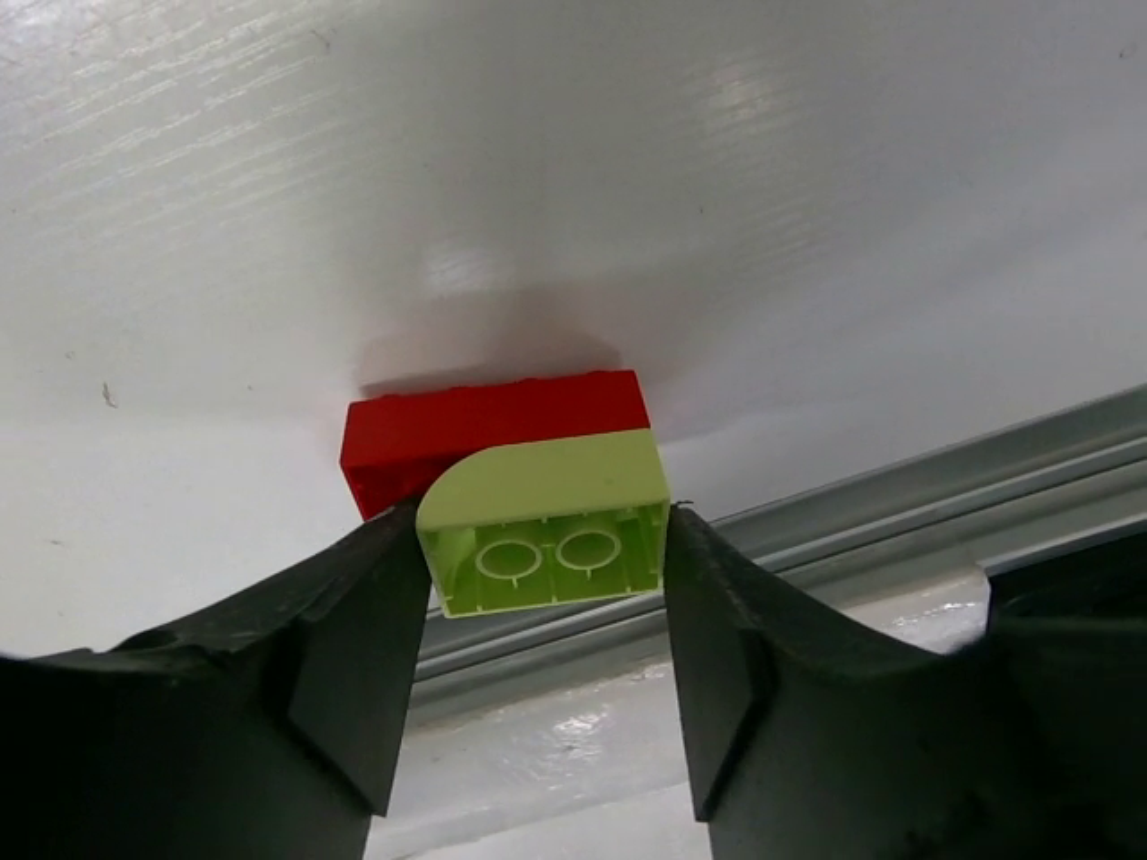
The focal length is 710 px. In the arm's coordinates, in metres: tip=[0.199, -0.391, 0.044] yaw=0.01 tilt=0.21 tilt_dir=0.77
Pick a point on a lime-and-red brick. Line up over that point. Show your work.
Lime-and-red brick: pixel (547, 520)
Where the gripper would land: (544, 515)
Offset right in the image ~ 0.000 m
Offset up in the image ~ 0.009 m
Image right, in the arm's axes = (cos(yaw), sin(yaw)) = (cos(0.01), sin(0.01)) = (1.000, 0.010)
Image up, in the arm's axes = (-sin(yaw), cos(yaw)) = (-0.010, 1.000)
Move = offset right * image right + offset up * image up = 0.000 * (1.000, 0.010) + 0.009 * (-0.010, 1.000) = (0.000, 0.009) m
Goal = tip + move = (0.199, -0.391) + (0.000, 0.009) = (0.199, -0.382) m
Distance to move = sqrt(0.000**2 + 0.009**2) = 0.009 m
Lined up to begin with (within 0.02 m)? 0.009 < 0.02, so yes
